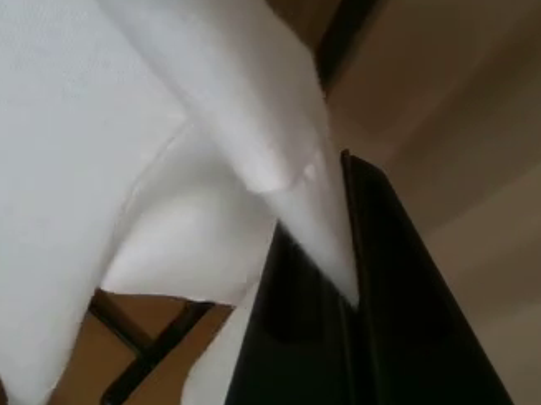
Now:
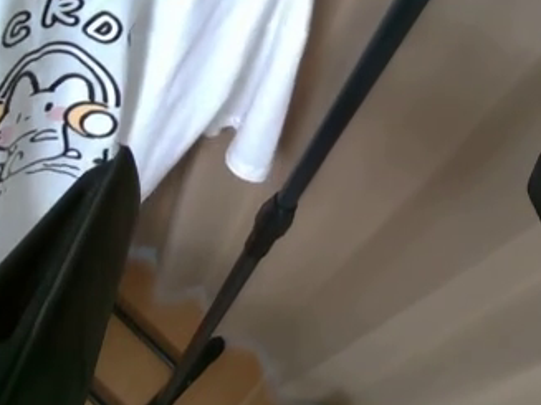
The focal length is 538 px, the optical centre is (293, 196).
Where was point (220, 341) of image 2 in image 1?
hidden
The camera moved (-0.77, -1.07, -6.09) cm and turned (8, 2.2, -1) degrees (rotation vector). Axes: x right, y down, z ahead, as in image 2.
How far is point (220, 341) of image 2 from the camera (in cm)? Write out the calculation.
Match in image 1: hidden, so can't triangulate
Depth by eye ≈ 121.8 cm
